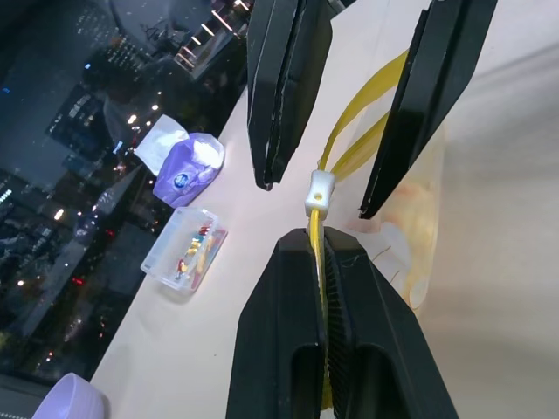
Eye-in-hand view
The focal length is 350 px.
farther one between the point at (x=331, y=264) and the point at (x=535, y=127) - The point at (x=535, y=127).
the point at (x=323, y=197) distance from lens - 8 centimeters.
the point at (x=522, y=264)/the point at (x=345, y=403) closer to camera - The point at (x=345, y=403).
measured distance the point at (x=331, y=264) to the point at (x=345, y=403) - 3 centimeters.
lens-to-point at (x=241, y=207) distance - 44 centimeters.
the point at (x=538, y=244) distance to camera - 16 centimeters.
